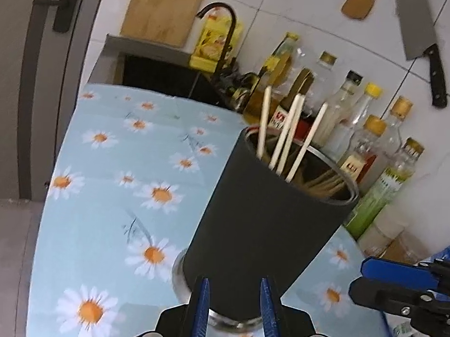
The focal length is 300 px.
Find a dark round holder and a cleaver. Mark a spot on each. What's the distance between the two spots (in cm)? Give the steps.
Dark round holder: at (260, 226), depth ≈ 20.5 cm
Cleaver: at (417, 25), depth ≈ 41.1 cm
Offset in the image plane ≈ 50.5 cm
Depth offset = 41.1 − 20.5 = 20.6 cm
Distance = √(offset in the image plane² + depth offset²) = √(50.5² + 20.6²) = 54.5 cm
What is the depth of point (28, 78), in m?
0.88
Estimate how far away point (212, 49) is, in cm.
99.6
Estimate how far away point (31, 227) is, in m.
1.19
